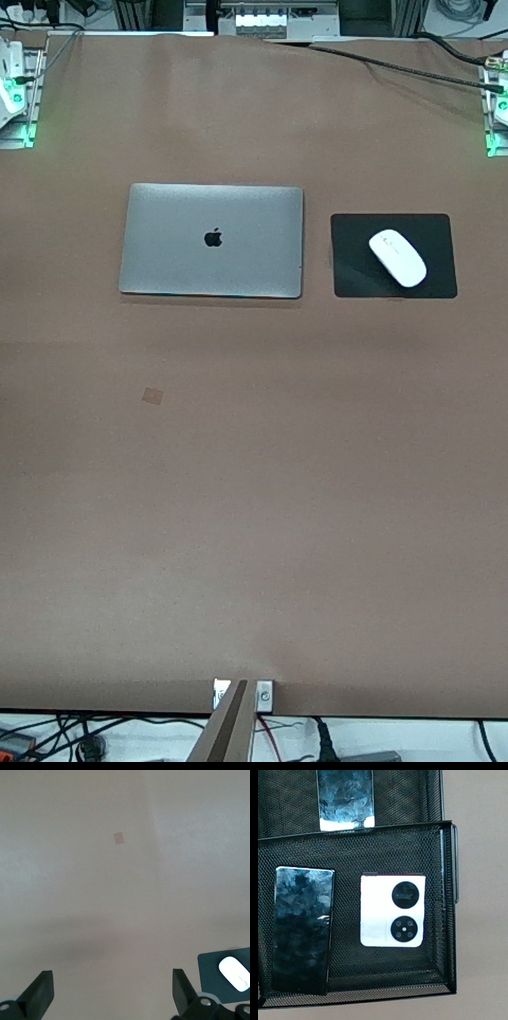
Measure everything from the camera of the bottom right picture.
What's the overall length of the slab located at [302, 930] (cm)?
15.6

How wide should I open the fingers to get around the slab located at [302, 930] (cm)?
7.0

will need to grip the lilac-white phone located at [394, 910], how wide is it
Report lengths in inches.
2.9

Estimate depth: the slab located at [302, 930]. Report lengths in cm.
37.0

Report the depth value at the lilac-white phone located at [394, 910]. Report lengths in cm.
35.5

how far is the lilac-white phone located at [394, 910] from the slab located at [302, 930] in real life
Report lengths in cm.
11.3

